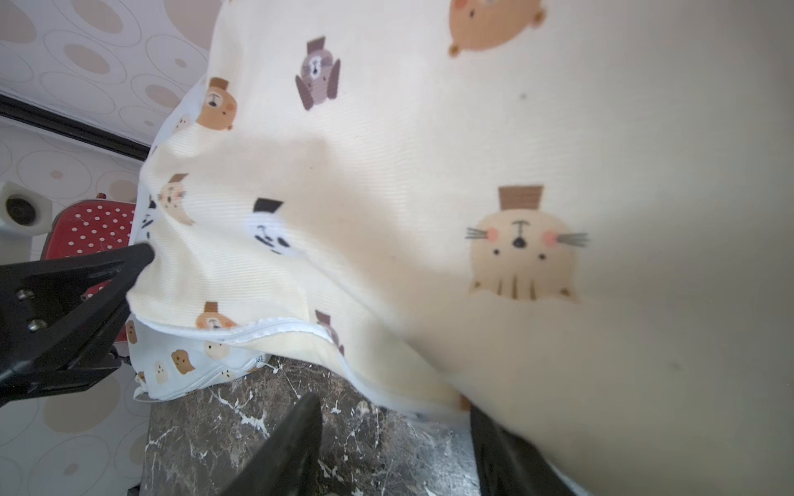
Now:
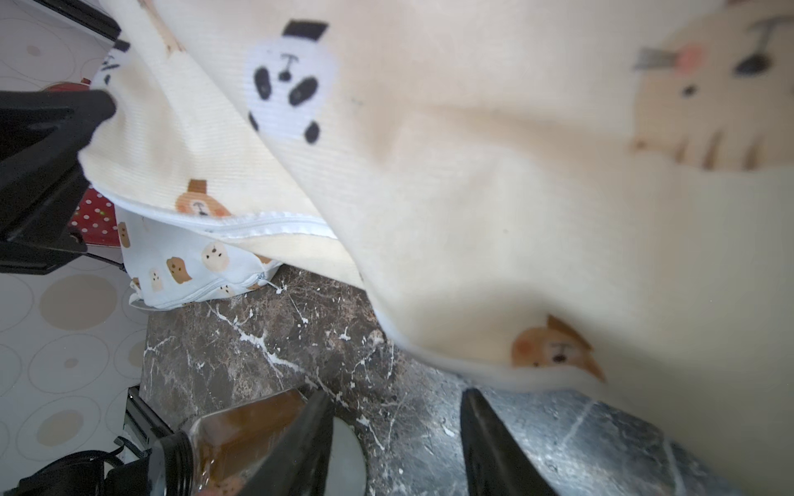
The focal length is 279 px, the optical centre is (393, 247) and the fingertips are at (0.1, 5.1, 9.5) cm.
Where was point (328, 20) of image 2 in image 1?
[283, 200]
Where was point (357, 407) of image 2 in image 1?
[351, 480]
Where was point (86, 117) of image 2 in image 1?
[134, 266]
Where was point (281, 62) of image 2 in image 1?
[258, 229]
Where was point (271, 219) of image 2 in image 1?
[268, 323]
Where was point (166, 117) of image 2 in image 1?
[188, 258]
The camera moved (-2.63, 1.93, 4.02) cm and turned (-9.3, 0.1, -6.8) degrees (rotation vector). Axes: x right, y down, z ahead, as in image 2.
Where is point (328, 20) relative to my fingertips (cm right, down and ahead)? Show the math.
Match in image 1: (283, 200)
Lens distortion: small, but non-square pixels can throw off triangulation
Estimated depth ≈ 8.7 cm
Right of the camera ≈ -2.0 cm
Down from the camera ≈ -6.6 cm
Offset = (right, down, depth) - fingertips = (-2.0, -6.6, 8.7) - (0.1, 5.1, 9.5) = (-2.1, -11.7, -0.8) cm
Would closing now pinch that exact spot? no
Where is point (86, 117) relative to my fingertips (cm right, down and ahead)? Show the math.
Match in image 1: (134, 266)
Lens distortion: small, but non-square pixels can throw off triangulation
Estimated depth ≈ 14.6 cm
Right of the camera ≈ -16.2 cm
Down from the camera ≈ -6.4 cm
Offset = (right, down, depth) - fingertips = (-16.2, -6.4, 14.6) - (0.1, 5.1, 9.5) = (-16.3, -11.5, 5.1) cm
Would closing now pinch that exact spot? no
